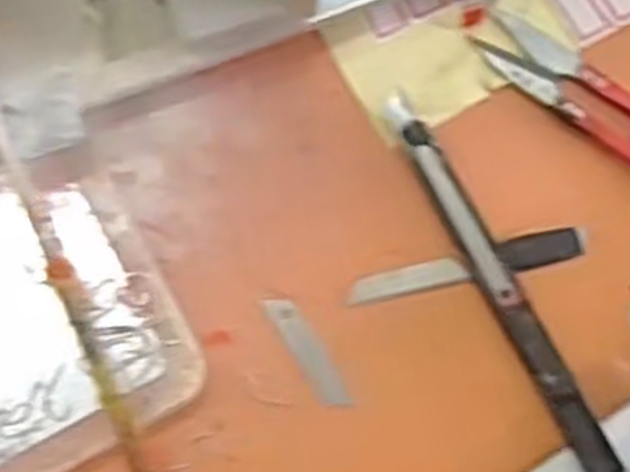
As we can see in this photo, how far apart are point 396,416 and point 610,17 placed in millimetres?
154

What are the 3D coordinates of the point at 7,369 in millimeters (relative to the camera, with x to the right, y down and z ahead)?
(-98, 43, 325)

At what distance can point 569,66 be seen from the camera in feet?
1.150

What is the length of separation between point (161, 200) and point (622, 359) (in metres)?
0.157

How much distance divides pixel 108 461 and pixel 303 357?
7.0cm

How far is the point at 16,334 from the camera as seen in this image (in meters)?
0.327

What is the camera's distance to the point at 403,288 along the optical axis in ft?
1.112

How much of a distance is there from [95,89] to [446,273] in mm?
128

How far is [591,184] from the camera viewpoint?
344 mm

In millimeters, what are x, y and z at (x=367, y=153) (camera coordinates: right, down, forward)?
(17, -28, 345)

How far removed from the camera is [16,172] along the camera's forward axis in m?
0.318

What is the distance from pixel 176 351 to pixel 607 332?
0.453 ft

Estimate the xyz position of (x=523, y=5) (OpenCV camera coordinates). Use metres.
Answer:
(0.071, -0.079, 0.355)

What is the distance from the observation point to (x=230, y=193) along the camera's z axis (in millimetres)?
340

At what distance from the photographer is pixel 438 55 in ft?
1.160

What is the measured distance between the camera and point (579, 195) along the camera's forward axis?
1.124ft

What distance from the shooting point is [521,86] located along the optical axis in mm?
350

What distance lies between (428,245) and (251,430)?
8.3 cm
